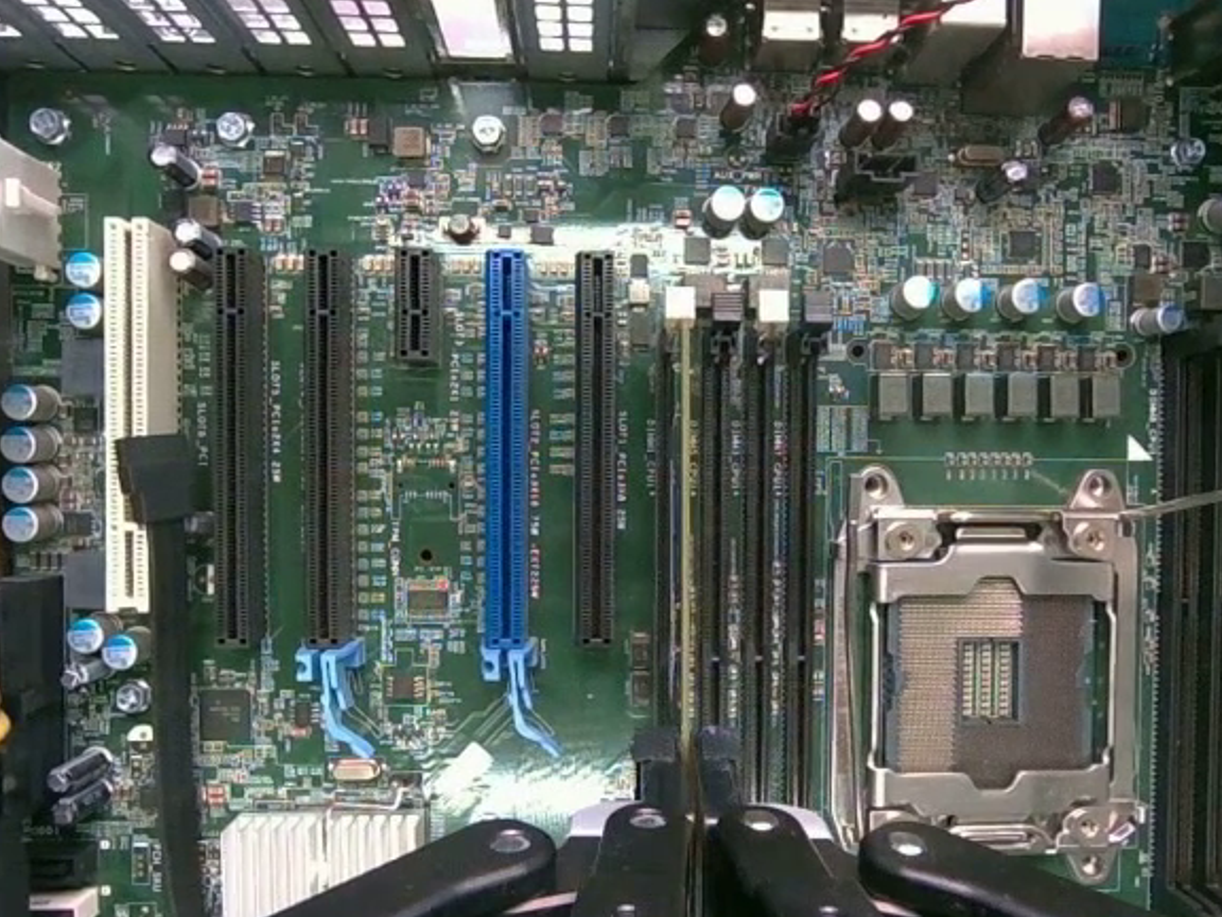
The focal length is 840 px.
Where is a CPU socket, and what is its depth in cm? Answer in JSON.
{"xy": [985, 623], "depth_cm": 20.1}
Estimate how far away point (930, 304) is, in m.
0.195
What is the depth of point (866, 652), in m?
0.201
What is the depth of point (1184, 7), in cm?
19.4
